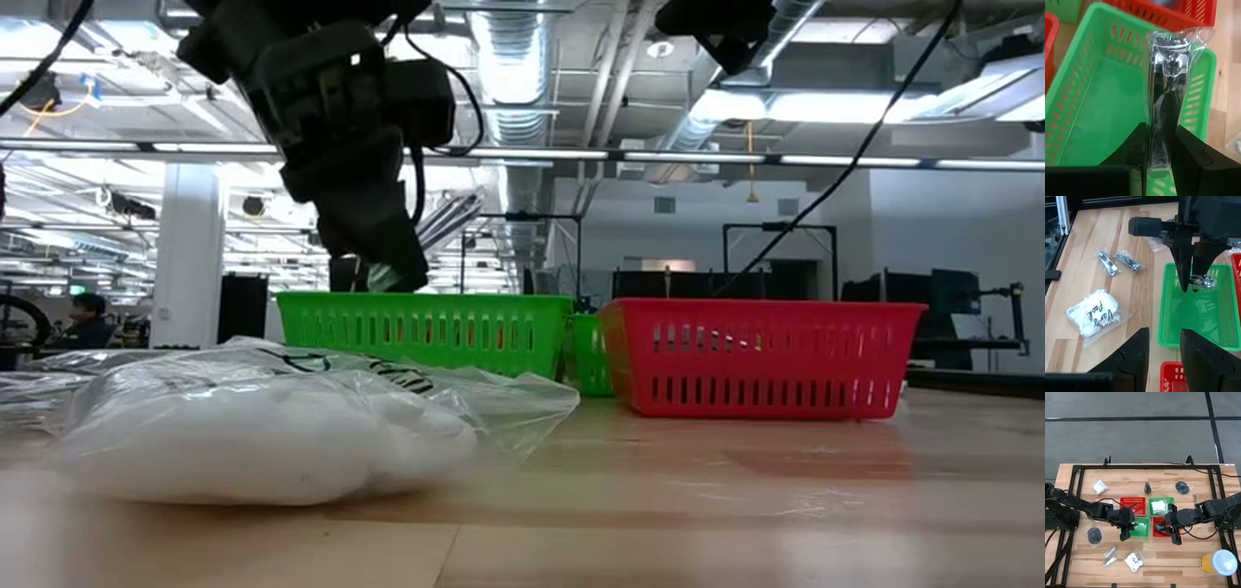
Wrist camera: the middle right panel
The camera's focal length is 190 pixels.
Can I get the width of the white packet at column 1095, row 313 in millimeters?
81mm
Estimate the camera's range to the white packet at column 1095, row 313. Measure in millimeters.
341mm
